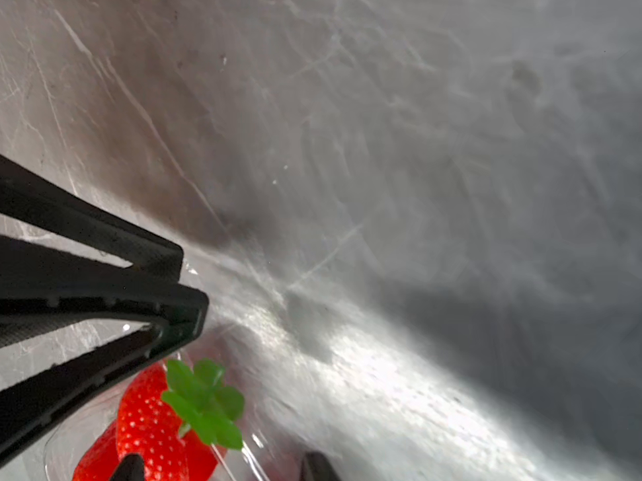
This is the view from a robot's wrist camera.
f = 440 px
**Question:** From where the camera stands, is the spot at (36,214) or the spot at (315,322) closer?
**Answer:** spot at (36,214)

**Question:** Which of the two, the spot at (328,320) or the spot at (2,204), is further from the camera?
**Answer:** spot at (328,320)

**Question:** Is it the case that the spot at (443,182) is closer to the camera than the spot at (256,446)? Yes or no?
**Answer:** Yes

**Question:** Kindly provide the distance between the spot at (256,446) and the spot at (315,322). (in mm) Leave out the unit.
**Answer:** 52

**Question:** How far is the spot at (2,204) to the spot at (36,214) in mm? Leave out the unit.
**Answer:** 9

